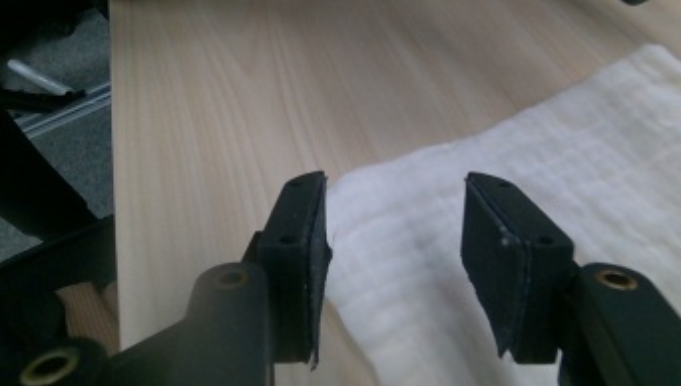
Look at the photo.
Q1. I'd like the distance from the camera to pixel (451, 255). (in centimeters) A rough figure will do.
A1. 14 cm

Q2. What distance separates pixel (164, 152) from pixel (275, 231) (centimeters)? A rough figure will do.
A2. 13 cm

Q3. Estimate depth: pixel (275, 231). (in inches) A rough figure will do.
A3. 3 in

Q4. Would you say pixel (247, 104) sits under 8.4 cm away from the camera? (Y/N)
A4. N

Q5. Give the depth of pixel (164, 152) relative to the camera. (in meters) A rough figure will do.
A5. 0.19 m

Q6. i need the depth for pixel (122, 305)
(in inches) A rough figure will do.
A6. 6 in

